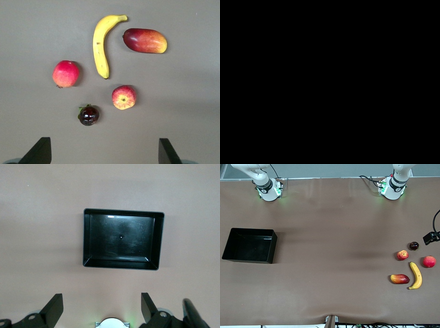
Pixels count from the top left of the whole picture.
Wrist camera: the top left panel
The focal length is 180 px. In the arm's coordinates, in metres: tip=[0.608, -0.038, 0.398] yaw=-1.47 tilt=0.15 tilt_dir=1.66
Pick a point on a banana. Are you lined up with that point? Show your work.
Banana: pixel (101, 46)
Going straight down, the gripper lands at: (131, 89)
Gap right in the image ≈ -0.083 m
Gap up in the image ≈ 0.124 m
Image right, in the arm's axes = (cos(yaw), sin(yaw)) = (cos(-1.47), sin(-1.47)) = (0.101, -0.995)
Image up, in the arm's axes = (-sin(yaw), cos(yaw)) = (0.995, 0.101)
Move = gap right × image right + gap up × image up = -0.083 × (0.101, -0.995) + 0.124 × (0.995, 0.101) = (0.115, 0.095) m
New position = tip + move = (0.608, -0.038) + (0.115, 0.095) = (0.723, 0.057) m
Length of the move = √(0.115² + 0.095²) = 0.149 m
Lined up (within 0.02 m)? 0.149 ≥ 0.02, so no
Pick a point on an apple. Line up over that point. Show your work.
Apple: pixel (124, 98)
Going straight down, the gripper lands at: (131, 89)
Gap right in the image ≈ -0.018 m
Gap up in the image ≈ -0.020 m
Image right, in the arm's axes = (cos(yaw), sin(yaw)) = (cos(-1.47), sin(-1.47)) = (0.101, -0.995)
Image up, in the arm's axes = (-sin(yaw), cos(yaw)) = (0.995, 0.101)
Move = gap right × image right + gap up × image up = -0.018 × (0.101, -0.995) + (-0.020) × (0.995, 0.101) = (-0.022, 0.016) m
New position = tip + move = (0.608, -0.038) + (-0.022, 0.016) = (0.586, -0.022) m
Length of the move = √((-0.022)² + 0.016²) = 0.027 m
Lined up to begin with (within 0.02 m)? 0.027 ≥ 0.02, so no
